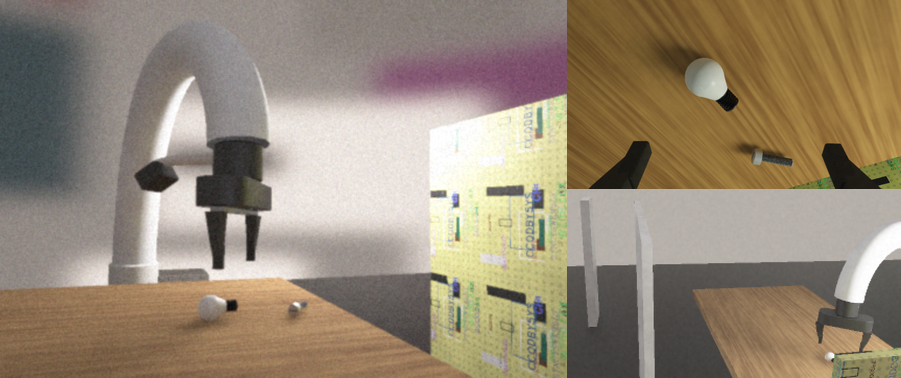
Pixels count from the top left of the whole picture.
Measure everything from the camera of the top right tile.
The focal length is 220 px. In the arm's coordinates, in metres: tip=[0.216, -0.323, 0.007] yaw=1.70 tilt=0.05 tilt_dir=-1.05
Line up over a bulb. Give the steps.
Bulb: pixel (710, 83)
Going straight down, the gripper lands at: (740, 92)
Error right in the picture ≈ -0.019 m
Error up in the picture ≈ 0.024 m
Picture right, in the arm's axes = (cos(yaw), sin(yaw)) = (cos(1.70), sin(1.70)) = (-0.129, 0.992)
Picture up, in the arm's axes = (-sin(yaw), cos(yaw)) = (-0.992, -0.129)
Move = error right × picture right + error up × picture up = -0.019 × (-0.129, 0.992) + 0.024 × (-0.992, -0.129) = (-0.021, -0.022) m
New position = tip + move = (0.216, -0.323) + (-0.021, -0.022) = (0.195, -0.345) m
Distance to move = √((-0.021)² + (-0.022)²) = 0.030 m
Already lined up (within 0.02 m)? 0.030 ≥ 0.02, so no
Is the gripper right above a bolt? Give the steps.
Bolt: pixel (769, 158)
Going straight down, the gripper lands at: (740, 92)
Error right in the picture ≈ 0.029 m
Error up in the picture ≈ -0.068 m
Picture right, in the arm's axes = (cos(yaw), sin(yaw)) = (cos(1.70), sin(1.70)) = (-0.129, 0.992)
Picture up, in the arm's axes = (-sin(yaw), cos(yaw)) = (-0.992, -0.129)
Move = error right × picture right + error up × picture up = 0.029 × (-0.129, 0.992) + (-0.068) × (-0.992, -0.129) = (0.064, 0.038) m
New position = tip + move = (0.216, -0.323) + (0.064, 0.038) = (0.280, -0.285) m
Distance to move = √(0.064² + 0.038²) = 0.074 m
Lined up (within 0.02 m)? 0.074 ≥ 0.02, so no
